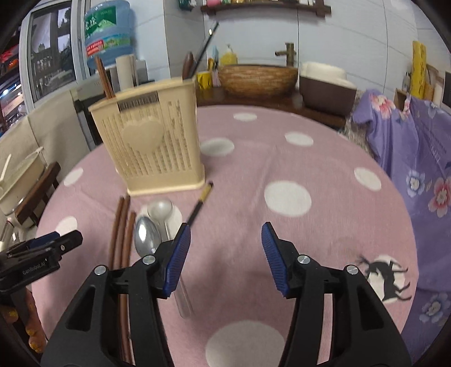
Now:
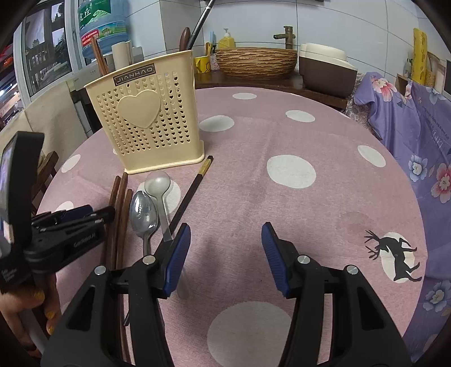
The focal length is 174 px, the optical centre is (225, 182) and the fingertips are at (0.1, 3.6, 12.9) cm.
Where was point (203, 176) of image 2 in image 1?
[203, 203]
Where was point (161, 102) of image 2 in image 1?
[164, 129]
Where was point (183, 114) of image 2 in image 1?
[185, 142]
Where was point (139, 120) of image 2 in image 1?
[142, 145]
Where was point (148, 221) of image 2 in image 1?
[151, 246]
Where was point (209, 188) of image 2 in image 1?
[209, 215]
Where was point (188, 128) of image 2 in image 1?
[190, 155]
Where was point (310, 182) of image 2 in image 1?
[306, 209]
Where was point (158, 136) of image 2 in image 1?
[161, 161]
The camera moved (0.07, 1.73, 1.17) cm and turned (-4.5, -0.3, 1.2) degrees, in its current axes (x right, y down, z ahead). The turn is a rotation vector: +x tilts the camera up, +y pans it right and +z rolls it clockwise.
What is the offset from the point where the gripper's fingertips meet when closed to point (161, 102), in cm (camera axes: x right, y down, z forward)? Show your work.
In image 1: (164, 129)
Lens distortion: too large to triangulate
Estimated depth ≈ 17.9 cm
Right of the camera ≈ -7.6 cm
Down from the camera ≈ -9.4 cm
Offset = (right, down, depth) - fingertips = (-7.6, -9.4, 17.9) - (0.1, 3.6, 12.9) = (-7.7, -13.0, 5.0) cm
Would closing now pinch that exact spot? no
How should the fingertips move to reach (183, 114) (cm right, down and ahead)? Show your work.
In image 1: (185, 142)
Lens distortion: too large to triangulate
Estimated depth ≈ 19.5 cm
Right of the camera ≈ -5.2 cm
Down from the camera ≈ -8.3 cm
Offset = (right, down, depth) - fingertips = (-5.2, -8.3, 19.5) - (0.1, 3.6, 12.9) = (-5.3, -11.9, 6.6) cm
Would closing now pinch that exact spot? no
